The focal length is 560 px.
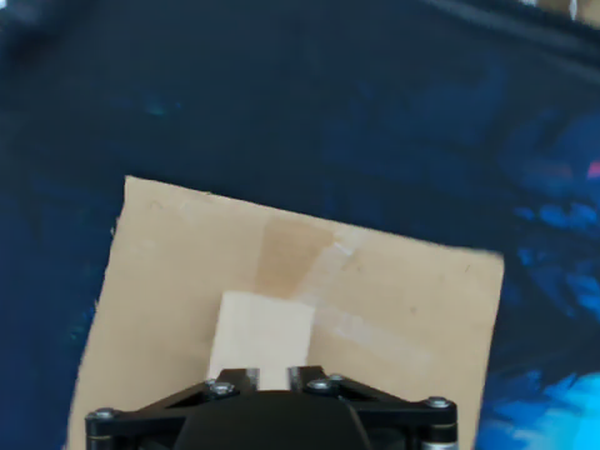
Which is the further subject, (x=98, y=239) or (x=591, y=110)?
(x=591, y=110)

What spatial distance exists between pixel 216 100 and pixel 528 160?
0.817 ft

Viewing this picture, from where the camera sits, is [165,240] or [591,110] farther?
[591,110]

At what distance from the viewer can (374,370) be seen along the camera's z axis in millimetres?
421

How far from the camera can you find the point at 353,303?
0.424m

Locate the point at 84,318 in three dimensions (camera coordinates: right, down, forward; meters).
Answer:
(-0.156, 0.067, 0.403)

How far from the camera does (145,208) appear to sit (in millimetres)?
414

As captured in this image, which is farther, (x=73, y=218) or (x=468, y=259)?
(x=468, y=259)

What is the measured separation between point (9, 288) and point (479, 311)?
34.9 centimetres

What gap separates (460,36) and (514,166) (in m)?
0.112

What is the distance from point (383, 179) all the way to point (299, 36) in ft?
0.422

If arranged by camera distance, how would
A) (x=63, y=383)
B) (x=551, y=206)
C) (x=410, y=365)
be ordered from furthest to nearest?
1. (x=551, y=206)
2. (x=410, y=365)
3. (x=63, y=383)

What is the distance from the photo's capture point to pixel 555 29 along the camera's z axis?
1.546ft

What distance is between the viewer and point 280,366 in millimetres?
352

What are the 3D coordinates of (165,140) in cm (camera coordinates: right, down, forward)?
(-10.1, -6.4, 42.2)

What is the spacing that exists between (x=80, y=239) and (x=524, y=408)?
1.173ft

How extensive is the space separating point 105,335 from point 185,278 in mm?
70

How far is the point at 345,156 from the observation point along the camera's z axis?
0.438 metres

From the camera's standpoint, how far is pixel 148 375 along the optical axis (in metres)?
0.401

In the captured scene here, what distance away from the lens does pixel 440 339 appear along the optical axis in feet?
1.414

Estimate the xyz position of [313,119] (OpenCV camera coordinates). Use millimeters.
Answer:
(10, -82, 438)

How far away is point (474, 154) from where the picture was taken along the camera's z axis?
452 millimetres

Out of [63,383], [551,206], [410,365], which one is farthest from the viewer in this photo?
[551,206]
